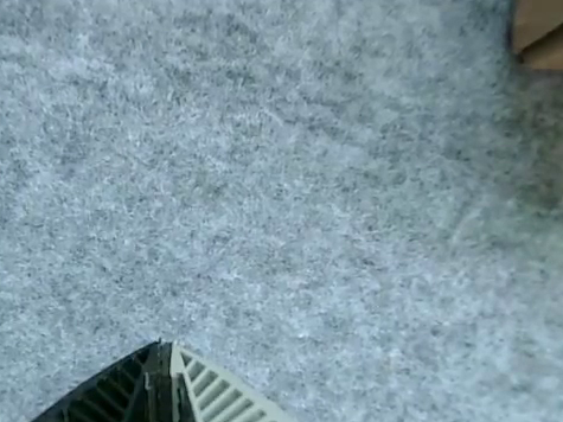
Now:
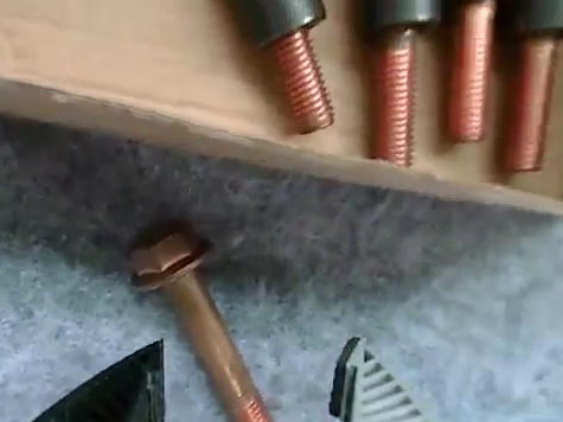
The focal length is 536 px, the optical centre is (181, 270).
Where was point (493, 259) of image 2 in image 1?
out of view
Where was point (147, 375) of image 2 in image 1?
on the gripper
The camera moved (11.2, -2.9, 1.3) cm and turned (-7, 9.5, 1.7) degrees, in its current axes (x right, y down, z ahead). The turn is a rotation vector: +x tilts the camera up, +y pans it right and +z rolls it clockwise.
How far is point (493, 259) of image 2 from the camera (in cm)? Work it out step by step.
In image 1: out of view, so can't triangulate
Estimated depth ≈ 13.5 cm
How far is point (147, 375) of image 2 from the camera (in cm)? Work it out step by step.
In image 1: it moves with the camera, so can't triangulate
Estimated depth ≈ 11.4 cm
